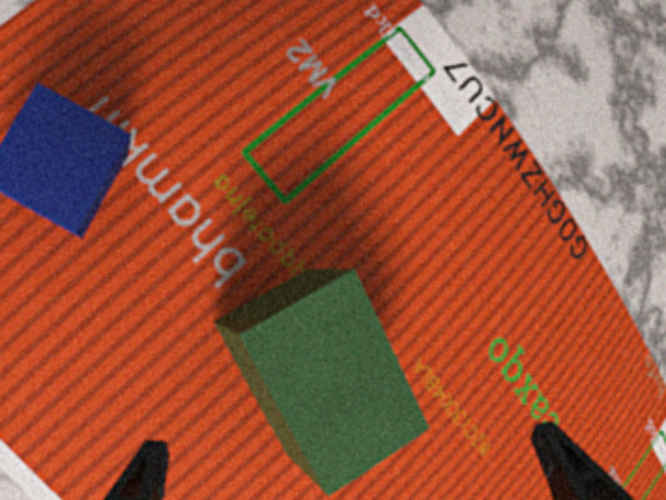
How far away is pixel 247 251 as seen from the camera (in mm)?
269

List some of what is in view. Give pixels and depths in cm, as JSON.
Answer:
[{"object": "block", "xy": [324, 375], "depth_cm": 22.1}, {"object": "cube", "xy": [58, 160], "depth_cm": 19.9}]

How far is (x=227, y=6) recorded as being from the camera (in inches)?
10.59

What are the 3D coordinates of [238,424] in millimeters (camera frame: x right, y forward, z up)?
(-44, 265, -83)

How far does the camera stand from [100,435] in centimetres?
24.1

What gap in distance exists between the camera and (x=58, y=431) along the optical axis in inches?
9.22

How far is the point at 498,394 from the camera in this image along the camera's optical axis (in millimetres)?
320

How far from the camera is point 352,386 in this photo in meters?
0.23

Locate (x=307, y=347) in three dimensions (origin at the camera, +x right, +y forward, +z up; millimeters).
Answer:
(-9, 219, -37)

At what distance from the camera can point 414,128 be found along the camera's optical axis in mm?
304

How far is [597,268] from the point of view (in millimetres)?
352
